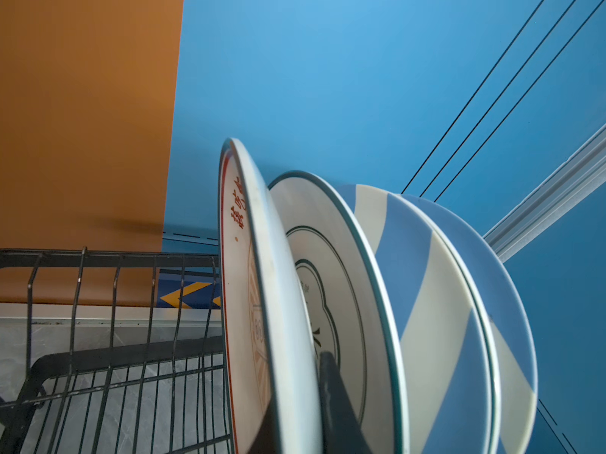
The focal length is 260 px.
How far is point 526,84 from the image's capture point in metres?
0.311

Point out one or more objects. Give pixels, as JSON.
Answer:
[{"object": "orange sunburst plate", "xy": [254, 275]}, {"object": "green-rimmed white plate", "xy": [328, 243]}]

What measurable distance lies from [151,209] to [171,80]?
155 mm

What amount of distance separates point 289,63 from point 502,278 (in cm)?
24.2

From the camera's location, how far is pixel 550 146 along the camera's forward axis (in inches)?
15.26

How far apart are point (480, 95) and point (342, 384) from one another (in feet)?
1.214

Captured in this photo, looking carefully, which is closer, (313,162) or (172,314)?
(313,162)

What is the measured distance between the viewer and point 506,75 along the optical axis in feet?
0.977

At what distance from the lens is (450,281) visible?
12.5 centimetres

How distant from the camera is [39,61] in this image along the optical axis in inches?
8.43

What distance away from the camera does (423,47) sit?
0.260m

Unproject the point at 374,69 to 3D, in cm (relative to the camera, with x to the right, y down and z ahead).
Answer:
(7.6, -15.7, 26.6)

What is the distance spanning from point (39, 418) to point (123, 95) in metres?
0.356

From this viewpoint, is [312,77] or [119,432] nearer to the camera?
[312,77]

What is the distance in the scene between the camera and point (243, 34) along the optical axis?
22.6cm

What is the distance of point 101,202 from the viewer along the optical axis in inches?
12.22

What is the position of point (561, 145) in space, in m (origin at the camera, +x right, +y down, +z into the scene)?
(0.411, -0.122, 0.390)

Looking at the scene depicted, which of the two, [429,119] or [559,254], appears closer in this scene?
[429,119]
